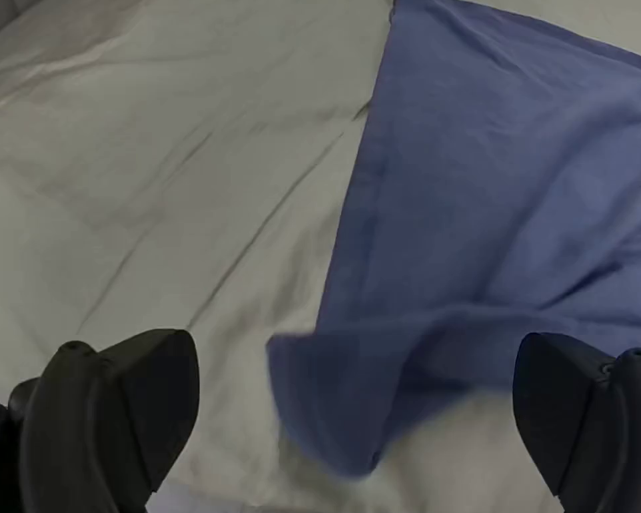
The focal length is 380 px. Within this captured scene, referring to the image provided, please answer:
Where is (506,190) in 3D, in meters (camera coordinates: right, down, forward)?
(0.121, -0.039, 0.225)

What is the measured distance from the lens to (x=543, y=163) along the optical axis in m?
0.238

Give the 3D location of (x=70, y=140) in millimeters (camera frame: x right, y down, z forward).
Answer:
(-188, -74, 236)

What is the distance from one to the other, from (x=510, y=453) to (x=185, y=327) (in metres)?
0.168

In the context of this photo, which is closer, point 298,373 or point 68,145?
point 298,373

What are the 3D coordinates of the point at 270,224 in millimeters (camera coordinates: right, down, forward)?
(-28, -17, 210)

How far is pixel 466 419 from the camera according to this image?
166 mm

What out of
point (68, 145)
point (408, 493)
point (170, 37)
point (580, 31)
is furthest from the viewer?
point (580, 31)

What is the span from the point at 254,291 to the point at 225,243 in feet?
0.109

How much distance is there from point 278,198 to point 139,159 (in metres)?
0.100

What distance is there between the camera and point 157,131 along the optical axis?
0.794 ft

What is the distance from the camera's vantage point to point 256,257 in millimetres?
199

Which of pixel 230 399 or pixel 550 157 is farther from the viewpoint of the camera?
pixel 550 157

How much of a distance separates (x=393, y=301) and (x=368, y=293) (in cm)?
1.3

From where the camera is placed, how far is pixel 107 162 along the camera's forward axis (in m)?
0.227

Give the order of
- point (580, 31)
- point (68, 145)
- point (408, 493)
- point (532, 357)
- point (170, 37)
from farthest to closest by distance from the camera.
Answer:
point (580, 31), point (170, 37), point (68, 145), point (408, 493), point (532, 357)

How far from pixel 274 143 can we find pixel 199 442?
18.1 cm

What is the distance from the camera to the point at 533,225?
0.692ft

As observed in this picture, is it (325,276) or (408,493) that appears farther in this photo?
(325,276)

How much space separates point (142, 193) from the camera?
8.54 inches

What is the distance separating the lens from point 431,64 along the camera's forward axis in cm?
29.0

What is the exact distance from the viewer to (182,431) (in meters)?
0.094

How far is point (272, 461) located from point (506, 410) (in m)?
0.112
